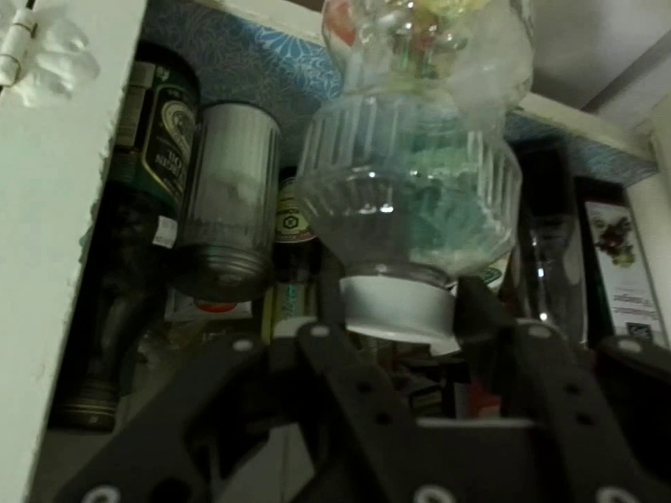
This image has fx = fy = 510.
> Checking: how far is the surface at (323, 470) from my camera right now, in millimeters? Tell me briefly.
The distance between the lens and the surface at (323, 470) is 86 millimeters.
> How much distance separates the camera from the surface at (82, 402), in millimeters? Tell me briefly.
From the viewpoint of this photo, the surface at (82, 402) is 242 millimeters away.
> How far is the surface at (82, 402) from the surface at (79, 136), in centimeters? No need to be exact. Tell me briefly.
The real-world distance between the surface at (82, 402) and the surface at (79, 136) is approximately 13 centimeters.
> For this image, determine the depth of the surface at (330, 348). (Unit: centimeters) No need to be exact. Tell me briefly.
The distance from the camera to the surface at (330, 348) is 12 centimeters.
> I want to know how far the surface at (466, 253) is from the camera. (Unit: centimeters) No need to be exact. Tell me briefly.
Looking through the camera, the surface at (466, 253) is about 15 centimeters away.
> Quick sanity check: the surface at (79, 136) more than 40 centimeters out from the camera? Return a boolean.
false
